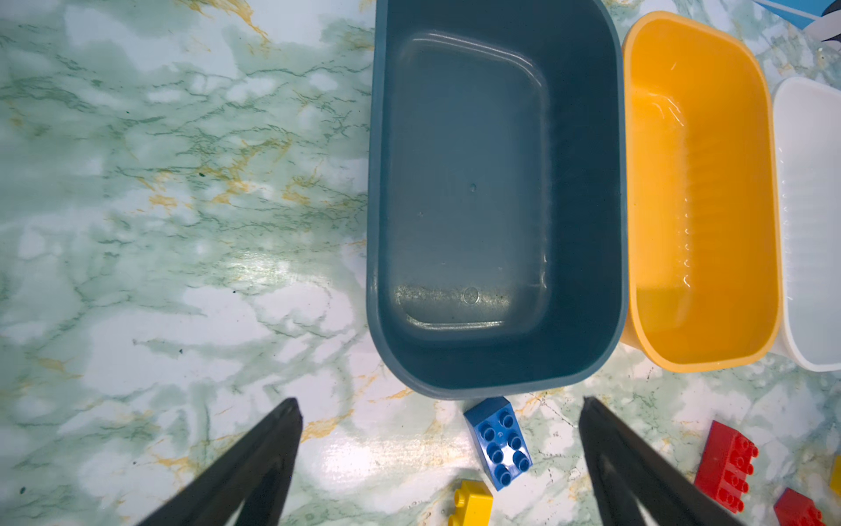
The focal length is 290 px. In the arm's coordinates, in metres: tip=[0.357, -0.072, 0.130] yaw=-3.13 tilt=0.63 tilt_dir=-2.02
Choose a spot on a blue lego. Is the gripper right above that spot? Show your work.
Blue lego: at (497, 437)
Spot straight below the gripper: (399, 366)
Error right in the picture ≈ 0.081 m
Error up in the picture ≈ -0.067 m
Picture right, in the arm's axes = (cos(yaw), sin(yaw)) = (cos(-3.13), sin(-3.13)) = (-1.000, -0.012)
Picture up, in the arm's axes = (-sin(yaw), cos(yaw)) = (0.012, -1.000)
Move = error right × picture right + error up × picture up = 0.081 × (-1.000, -0.012) + (-0.067) × (0.012, -1.000) = (-0.082, 0.066) m
Goal = tip + move = (0.357, -0.072) + (-0.082, 0.066) = (0.275, -0.006) m
Length of the move = √((-0.082)² + 0.066²) = 0.105 m
Lined up (within 0.02 m)? 0.105 ≥ 0.02, so no
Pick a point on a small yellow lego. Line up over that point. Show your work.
Small yellow lego: at (474, 499)
Spot straight below the gripper: (399, 366)
Error right in the picture ≈ 0.065 m
Error up in the picture ≈ -0.105 m
Picture right, in the arm's axes = (cos(yaw), sin(yaw)) = (cos(-3.13), sin(-3.13)) = (-1.000, -0.012)
Picture up, in the arm's axes = (-sin(yaw), cos(yaw)) = (0.012, -1.000)
Move = error right × picture right + error up × picture up = 0.065 × (-1.000, -0.012) + (-0.105) × (0.012, -1.000) = (-0.066, 0.104) m
Goal = tip + move = (0.357, -0.072) + (-0.066, 0.104) = (0.291, 0.032) m
Length of the move = √((-0.066)² + 0.104²) = 0.123 m
Lined up to begin with (within 0.02 m)? 0.123 ≥ 0.02, so no
